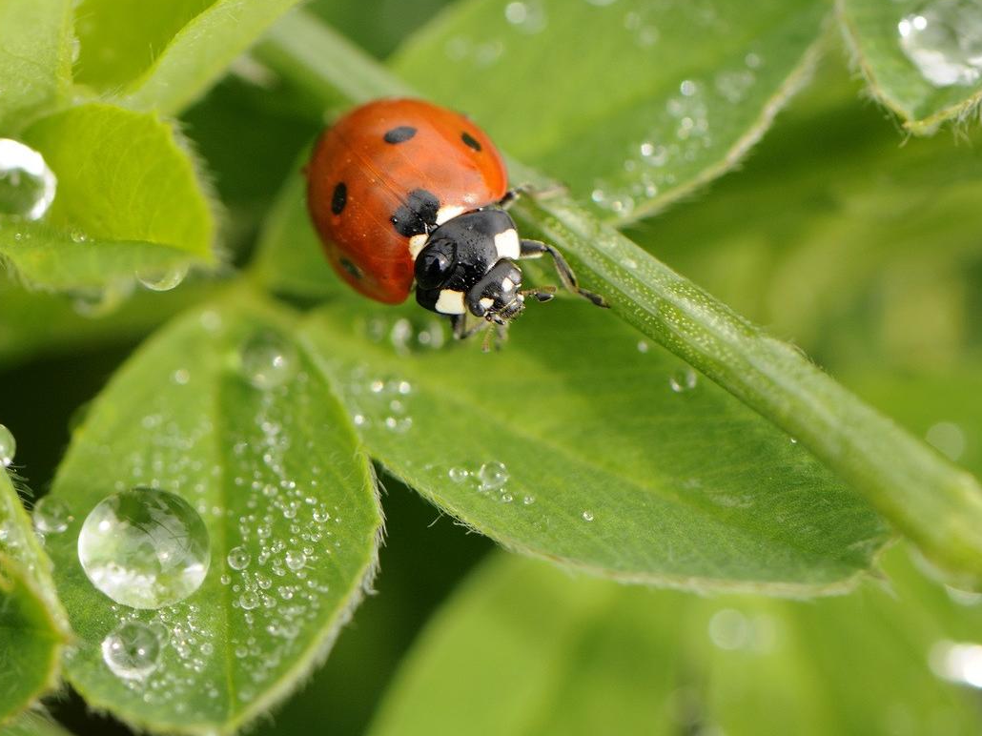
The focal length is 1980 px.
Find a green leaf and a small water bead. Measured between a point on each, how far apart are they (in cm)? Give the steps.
Green leaf: pixel (595, 452), depth ≈ 5.7 cm
Small water bead: pixel (144, 547), depth ≈ 5.3 cm
Gap across the image ≈ 1.3 cm
Depth gap = 5.7 - 5.3 = 0.4 cm
Distance = sqrt(gap across the image^2 + depth gap^2) = sqrt(1.3^2 + 0.4^2) = 1.4 cm
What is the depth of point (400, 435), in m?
0.058
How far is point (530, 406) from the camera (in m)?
0.059
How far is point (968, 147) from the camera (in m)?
0.061
